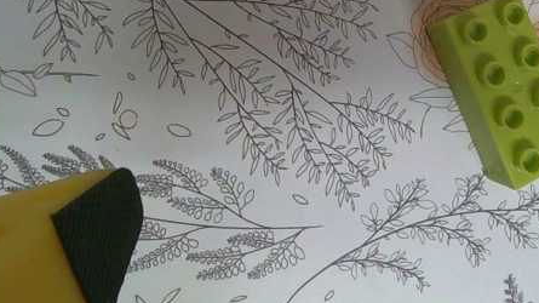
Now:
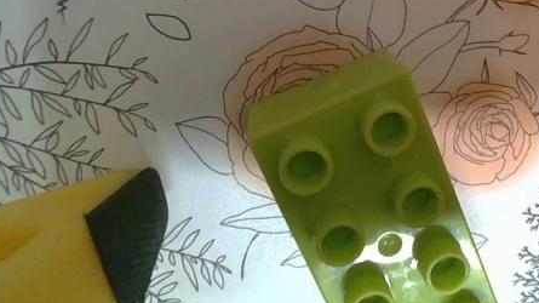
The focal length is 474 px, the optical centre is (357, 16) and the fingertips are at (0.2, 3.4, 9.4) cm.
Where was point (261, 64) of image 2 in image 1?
[430, 4]
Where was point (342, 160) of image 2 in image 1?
[490, 32]
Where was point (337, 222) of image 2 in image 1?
[493, 62]
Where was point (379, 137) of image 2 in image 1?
[510, 18]
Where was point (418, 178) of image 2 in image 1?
[529, 43]
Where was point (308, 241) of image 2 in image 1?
[475, 78]
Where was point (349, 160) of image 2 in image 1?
[496, 30]
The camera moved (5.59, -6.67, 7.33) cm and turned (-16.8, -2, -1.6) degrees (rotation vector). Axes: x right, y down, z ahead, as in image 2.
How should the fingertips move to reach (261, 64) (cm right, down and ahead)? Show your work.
In image 1: (430, 4)
Lens distortion: small
Without the rotation = (430, 4) rotated by (16.8, 2, 1.6) degrees = (454, -138)
Disparity in y = -138 - 64 = -202 px
Pixels from centre = -138 - 16 = -154 px
Depth = (focal length * move down - pixels from centre * move ahead) / disparity = (474 * (-6.67) - (-154) * 7.33) / (-202) = (-3161.58 - (-1128.82)) / (-202) = -2032.76 / (-202) = 10.1 cm
Right of the camera = (x - centre x) * depth / focal length = (261 - 357) * 10.1 / 474 = -2.0 cm
Down from the camera = (y - centre y) * depth / focal length = (64 - 16) * 10.1 / 474 = 1.0 cm
Offset = (right, down, depth) - fingertips = (-2.0, 1.0, 10.1) - (0.2, 3.4, 9.4) = (-2.2, -2.4, 0.7) cm
Would closing now pinch that exact spot? no
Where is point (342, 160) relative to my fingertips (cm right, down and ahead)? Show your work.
In image 1: (490, 32)
Lens distortion: small
Without the rotation = (490, 32) rotated by (16.8, 2, 1.6) degrees = (514, -106)
Disparity in y = -106 - 160 = -266 px
Pixels from centre = -106 - 16 = -122 px
Depth = (focal length * move down - pixels from centre * move ahead) / disparity = (474 * (-6.67) - (-122) * 7.33) / (-266) = (-3161.58 - (-894.26)) / (-266) = -2267.32 / (-266) = 8.5 cm
Right of the camera = (x - centre x) * depth / focal length = (342 - 357) * 8.5 / 474 = -0.3 cm
Down from the camera = (y - centre y) * depth / focal length = (160 - 16) * 8.5 / 474 = 2.6 cm
Offset = (right, down, depth) - fingertips = (-0.3, 2.6, 8.5) - (0.2, 3.4, 9.4) = (-0.5, -0.8, -0.9) cm
Would closing now pinch that exact spot? maybe
